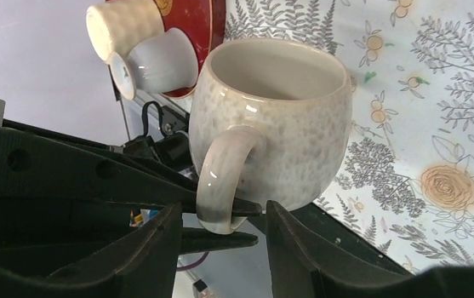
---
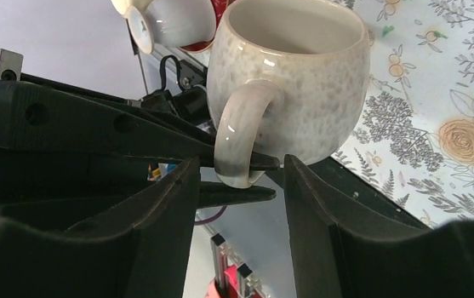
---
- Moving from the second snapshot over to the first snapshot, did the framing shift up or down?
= up
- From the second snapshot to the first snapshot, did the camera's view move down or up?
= up
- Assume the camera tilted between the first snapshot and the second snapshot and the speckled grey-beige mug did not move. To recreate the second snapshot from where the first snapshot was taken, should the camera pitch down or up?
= down
